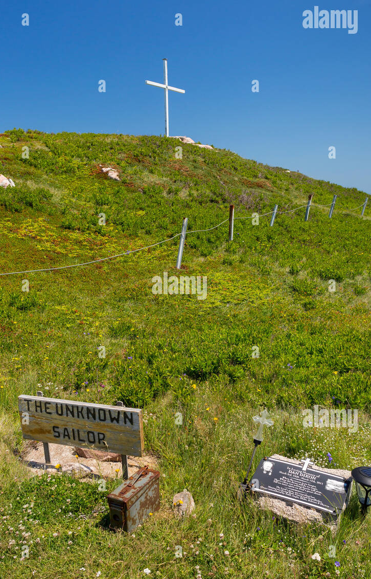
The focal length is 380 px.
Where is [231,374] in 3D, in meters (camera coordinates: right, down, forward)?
(0.86, 1.57, 6.91)

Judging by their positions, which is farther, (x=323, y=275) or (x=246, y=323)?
(x=323, y=275)

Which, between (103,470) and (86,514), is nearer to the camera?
(86,514)

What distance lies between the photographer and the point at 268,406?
596 centimetres

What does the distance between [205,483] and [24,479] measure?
83.3 inches

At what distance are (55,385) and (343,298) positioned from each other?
9.75m

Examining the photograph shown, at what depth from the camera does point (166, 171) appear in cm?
2668

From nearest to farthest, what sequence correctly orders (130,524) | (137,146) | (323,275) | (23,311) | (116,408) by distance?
(130,524) → (116,408) → (23,311) → (323,275) → (137,146)

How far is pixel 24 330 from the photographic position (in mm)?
8504

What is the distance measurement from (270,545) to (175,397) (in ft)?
9.48

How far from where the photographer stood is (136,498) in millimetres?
3505

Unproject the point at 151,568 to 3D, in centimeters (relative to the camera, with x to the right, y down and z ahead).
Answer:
(-30, 245, 318)

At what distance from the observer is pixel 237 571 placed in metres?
3.18

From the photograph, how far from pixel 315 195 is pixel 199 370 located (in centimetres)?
2931

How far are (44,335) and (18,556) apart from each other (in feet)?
18.0

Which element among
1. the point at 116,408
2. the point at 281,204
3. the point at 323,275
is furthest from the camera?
the point at 281,204

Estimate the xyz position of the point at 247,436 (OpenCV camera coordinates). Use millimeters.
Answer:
(843, 1996, 5018)

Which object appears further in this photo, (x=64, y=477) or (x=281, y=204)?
(x=281, y=204)

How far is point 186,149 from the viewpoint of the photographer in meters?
34.1

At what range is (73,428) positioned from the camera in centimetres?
436

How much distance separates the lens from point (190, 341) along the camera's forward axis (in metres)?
8.31

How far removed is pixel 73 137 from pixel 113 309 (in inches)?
939

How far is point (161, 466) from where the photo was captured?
15.2 ft
